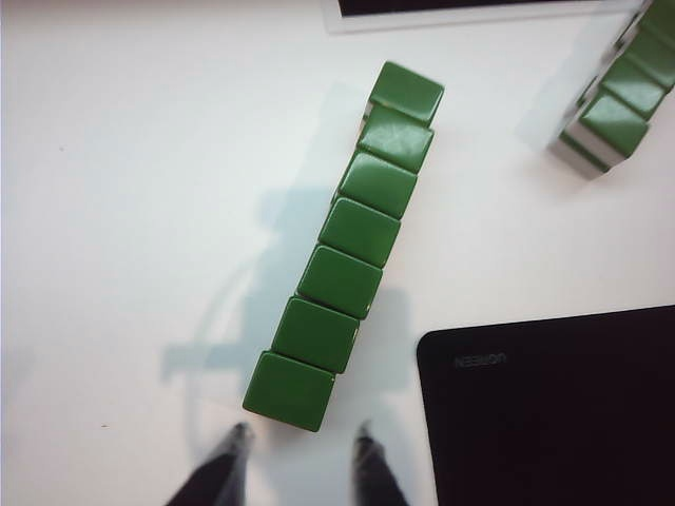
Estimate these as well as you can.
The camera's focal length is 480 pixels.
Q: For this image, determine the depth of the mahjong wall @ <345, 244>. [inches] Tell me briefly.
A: The scene depth at the mahjong wall @ <345, 244> is 11.1 in.
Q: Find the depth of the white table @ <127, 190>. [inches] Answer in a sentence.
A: The z-distance from the camera to the white table @ <127, 190> is 12.4 in.
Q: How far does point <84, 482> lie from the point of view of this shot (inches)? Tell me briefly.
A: Along the camera's viewing axis, point <84, 482> is 10.8 in out.
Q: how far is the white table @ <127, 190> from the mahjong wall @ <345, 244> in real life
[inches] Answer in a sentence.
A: The segment joining the mahjong wall @ <345, 244> and the white table @ <127, 190> has a length of 6.0 in.
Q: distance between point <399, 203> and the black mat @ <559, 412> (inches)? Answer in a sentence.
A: The distance from point <399, 203> to the black mat @ <559, 412> is 7.0 in.
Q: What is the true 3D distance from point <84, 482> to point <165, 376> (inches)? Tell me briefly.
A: The Euclidean distance from point <84, 482> to point <165, 376> measures 2.8 in.
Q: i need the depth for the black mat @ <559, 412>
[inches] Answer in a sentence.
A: The z-distance from the camera to the black mat @ <559, 412> is 12.6 in.
